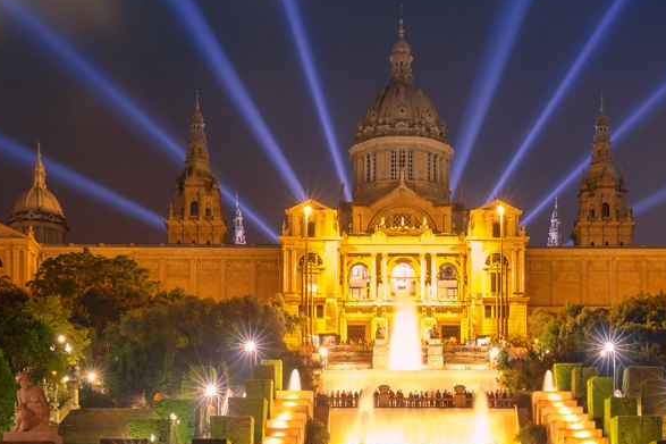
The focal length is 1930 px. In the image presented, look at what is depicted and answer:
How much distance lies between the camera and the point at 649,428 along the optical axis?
235 ft

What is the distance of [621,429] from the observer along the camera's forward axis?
7219 cm

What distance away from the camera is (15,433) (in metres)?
52.1

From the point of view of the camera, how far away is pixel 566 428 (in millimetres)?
78652

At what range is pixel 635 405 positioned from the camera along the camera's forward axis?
75.0 meters

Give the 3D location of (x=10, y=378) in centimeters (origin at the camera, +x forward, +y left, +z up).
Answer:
(7798, 1286, -625)

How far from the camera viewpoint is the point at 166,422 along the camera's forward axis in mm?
74009

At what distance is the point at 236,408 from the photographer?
78.0m

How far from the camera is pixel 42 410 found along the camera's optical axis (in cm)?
5241

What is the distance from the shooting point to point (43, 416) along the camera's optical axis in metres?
52.3

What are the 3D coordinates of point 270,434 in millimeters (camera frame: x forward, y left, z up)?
(78170, 2504, -8545)

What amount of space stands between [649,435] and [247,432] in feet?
49.3

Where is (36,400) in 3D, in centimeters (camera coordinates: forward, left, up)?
(5219, 791, -476)
